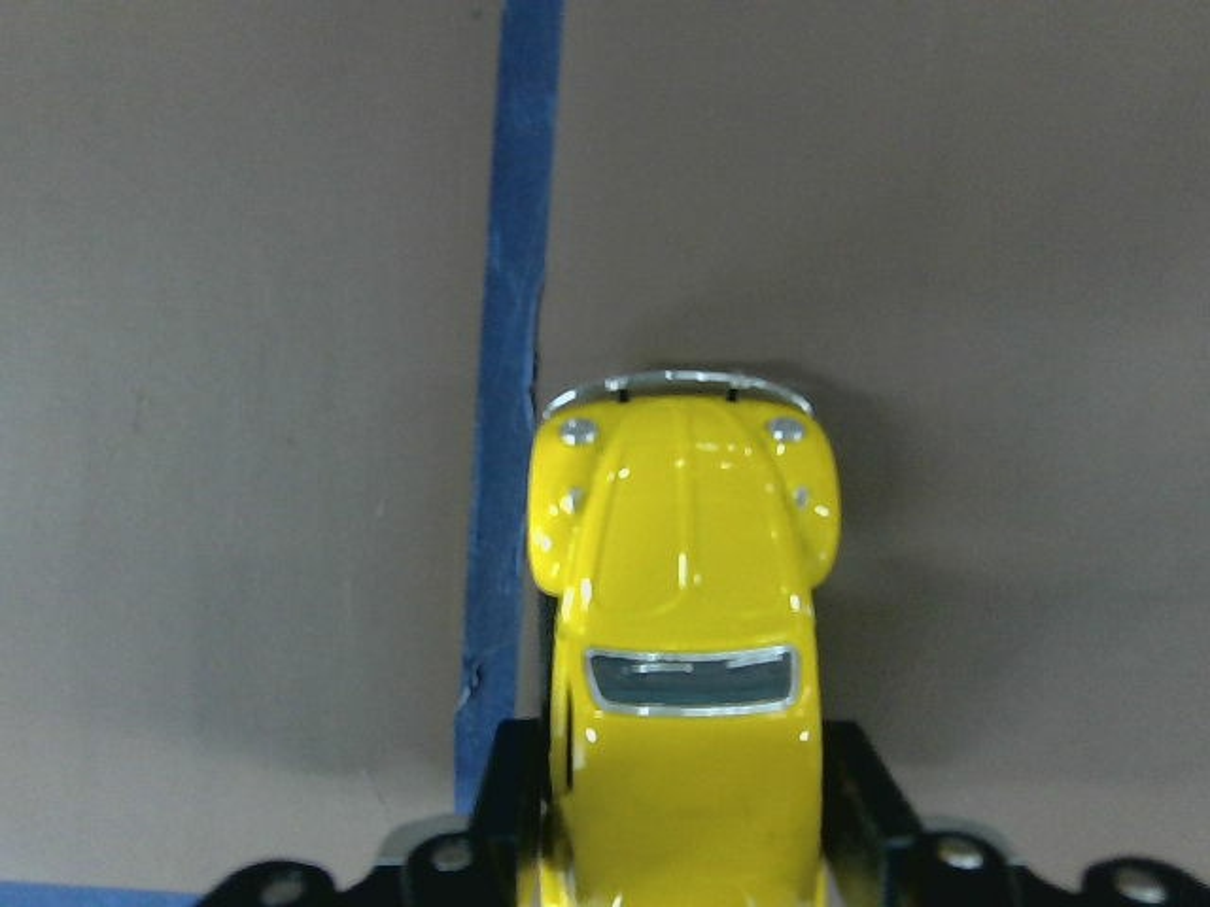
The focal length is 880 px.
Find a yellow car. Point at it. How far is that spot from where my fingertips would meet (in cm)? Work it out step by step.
Where the fingertips would meet: pixel (678, 771), depth ≈ 16.0 cm
Yellow car: pixel (687, 499), depth ≈ 13.1 cm
Ahead = object depth - fingertip depth = 13.1 - 16.0 = -2.9 cm
Right of the fingertips ≈ -0.1 cm
Down from the fingertips ≈ -5.1 cm
Straight-line distance = √(ahead² + right² + down²) = √((-2.9)² + (-0.1)² + (-5.1)²) = 5.9 cm
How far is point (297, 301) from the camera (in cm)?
15.1
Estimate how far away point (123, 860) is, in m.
0.165
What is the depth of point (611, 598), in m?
0.128
